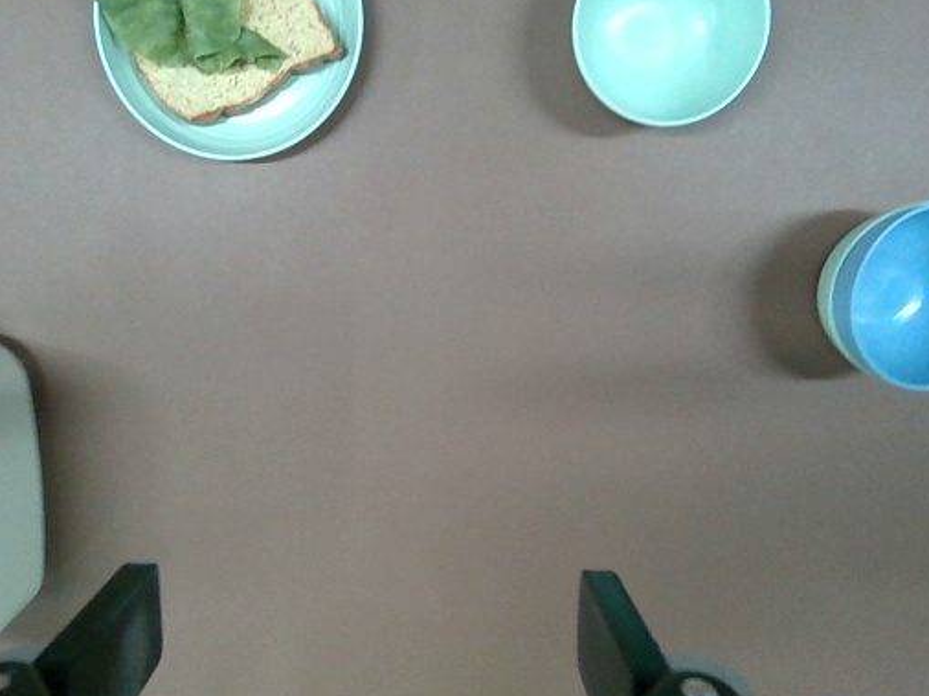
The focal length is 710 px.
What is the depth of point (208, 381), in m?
0.598
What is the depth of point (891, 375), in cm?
52.4
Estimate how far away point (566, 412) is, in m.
0.593
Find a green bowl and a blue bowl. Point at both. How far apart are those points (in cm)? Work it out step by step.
Green bowl: pixel (672, 11), depth: about 52.1 cm
Blue bowl: pixel (909, 281), depth: about 54.6 cm
Offset in the image plane: about 27.6 cm
Depth offset = 54.6 - 52.1 = 2.5 cm
Total distance = sqrt(offset in the image plane^2 + depth offset^2) = sqrt(27.6^2 + 2.5^2) = 27.7 cm
